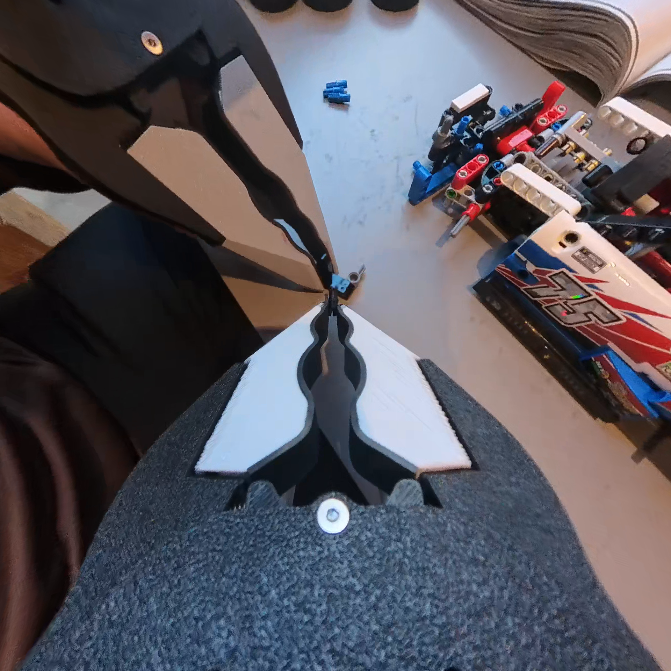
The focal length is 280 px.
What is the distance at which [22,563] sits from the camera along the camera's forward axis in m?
0.135

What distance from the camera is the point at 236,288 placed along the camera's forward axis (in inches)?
6.76

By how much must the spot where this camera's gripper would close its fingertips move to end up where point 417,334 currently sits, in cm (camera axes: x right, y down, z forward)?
(4.8, 1.4, 1.1)

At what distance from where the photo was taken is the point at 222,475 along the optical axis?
0.206 ft

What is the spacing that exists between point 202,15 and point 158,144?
2.04 inches

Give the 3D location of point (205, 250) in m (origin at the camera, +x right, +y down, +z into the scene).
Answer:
(-0.082, -0.054, 0.178)

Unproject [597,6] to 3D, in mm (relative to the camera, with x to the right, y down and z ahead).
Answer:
(164, -206, 176)

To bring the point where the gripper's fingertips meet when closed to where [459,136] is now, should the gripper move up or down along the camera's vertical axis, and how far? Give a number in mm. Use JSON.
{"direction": "up", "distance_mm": 104}

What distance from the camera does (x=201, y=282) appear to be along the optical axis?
23.8 cm

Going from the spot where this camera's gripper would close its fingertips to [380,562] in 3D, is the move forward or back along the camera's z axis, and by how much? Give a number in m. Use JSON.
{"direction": "back", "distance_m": 0.107}

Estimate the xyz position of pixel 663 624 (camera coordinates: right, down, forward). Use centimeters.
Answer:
(14.9, 13.2, 12.8)

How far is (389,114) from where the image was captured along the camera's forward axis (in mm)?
205

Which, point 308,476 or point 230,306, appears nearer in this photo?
point 308,476

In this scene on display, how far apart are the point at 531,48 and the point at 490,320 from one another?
223mm

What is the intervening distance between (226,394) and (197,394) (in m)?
0.169

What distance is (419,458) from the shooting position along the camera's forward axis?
66mm

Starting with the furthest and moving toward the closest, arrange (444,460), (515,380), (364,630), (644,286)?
(515,380), (644,286), (444,460), (364,630)

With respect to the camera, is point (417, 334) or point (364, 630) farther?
point (417, 334)

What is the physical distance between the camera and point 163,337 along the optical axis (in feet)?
0.770

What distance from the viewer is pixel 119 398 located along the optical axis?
0.222 m

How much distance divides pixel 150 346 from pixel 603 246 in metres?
0.295

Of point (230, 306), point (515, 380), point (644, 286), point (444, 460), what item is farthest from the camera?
point (230, 306)

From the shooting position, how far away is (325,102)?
0.684 feet

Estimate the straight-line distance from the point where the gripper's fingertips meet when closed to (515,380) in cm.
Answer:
10.8

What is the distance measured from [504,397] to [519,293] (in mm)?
59

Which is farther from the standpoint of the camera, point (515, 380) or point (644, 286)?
point (515, 380)

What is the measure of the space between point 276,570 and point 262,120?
0.502 feet
